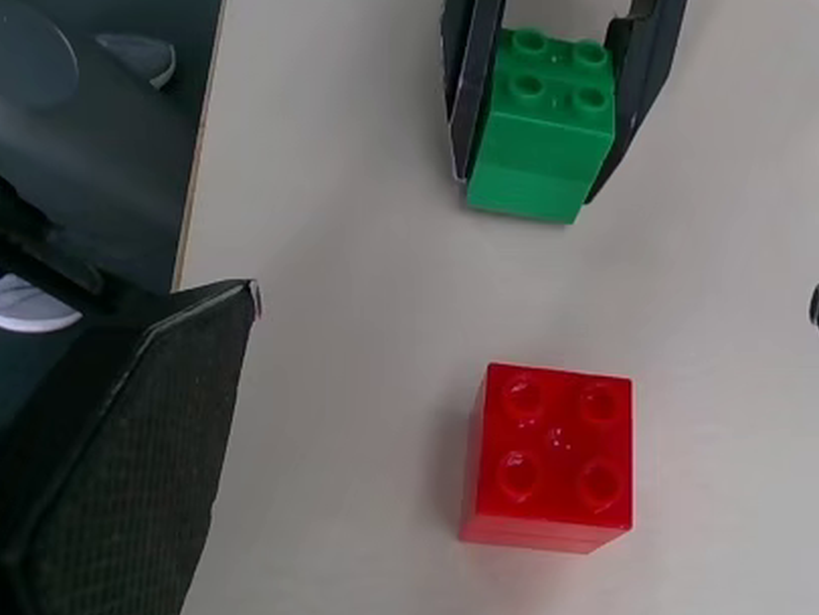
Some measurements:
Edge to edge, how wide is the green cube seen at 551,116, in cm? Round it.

3cm.

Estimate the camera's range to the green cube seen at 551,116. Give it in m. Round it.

0.19m.

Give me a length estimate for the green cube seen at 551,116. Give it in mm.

45mm.

